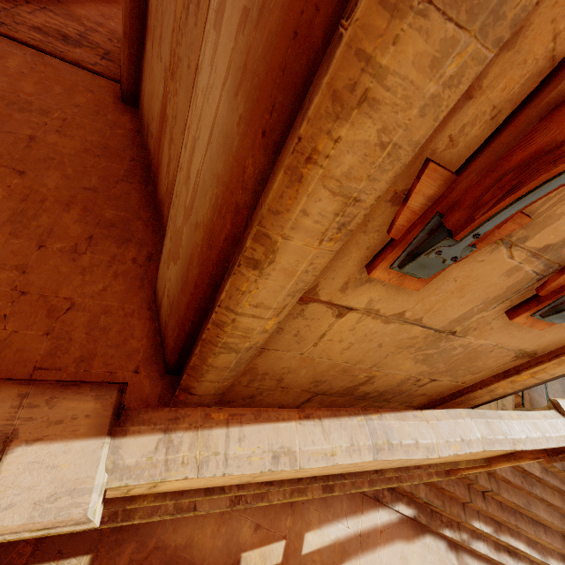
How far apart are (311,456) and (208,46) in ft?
7.96

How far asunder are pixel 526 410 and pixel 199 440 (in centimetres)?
423

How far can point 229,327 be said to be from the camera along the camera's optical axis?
4.97 feet

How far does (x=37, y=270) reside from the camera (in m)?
2.89

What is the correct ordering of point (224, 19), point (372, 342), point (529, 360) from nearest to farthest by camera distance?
point (224, 19) → point (372, 342) → point (529, 360)

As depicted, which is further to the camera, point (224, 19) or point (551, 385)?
point (551, 385)

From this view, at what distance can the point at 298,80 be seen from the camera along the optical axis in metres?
1.01

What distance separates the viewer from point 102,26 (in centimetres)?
753

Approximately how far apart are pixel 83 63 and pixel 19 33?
3.79ft

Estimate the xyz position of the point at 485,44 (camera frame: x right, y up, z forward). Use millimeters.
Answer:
(481, 563, 668)

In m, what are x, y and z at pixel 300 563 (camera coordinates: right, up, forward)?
(0.24, -3.79, 3.81)

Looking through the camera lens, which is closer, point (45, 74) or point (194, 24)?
point (194, 24)

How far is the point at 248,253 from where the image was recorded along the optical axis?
1.15m

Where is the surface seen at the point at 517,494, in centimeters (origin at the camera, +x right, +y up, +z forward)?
(472, -426, 566)

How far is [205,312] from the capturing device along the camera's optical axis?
2039 millimetres

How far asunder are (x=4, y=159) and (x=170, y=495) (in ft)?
14.3

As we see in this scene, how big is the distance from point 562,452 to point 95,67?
9.95m

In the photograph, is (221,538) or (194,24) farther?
(221,538)

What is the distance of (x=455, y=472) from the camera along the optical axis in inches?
165

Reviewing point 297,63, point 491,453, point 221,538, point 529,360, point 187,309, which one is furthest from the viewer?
point 221,538

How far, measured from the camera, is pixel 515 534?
552 cm

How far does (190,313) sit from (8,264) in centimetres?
220

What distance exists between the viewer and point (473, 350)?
6.81 feet
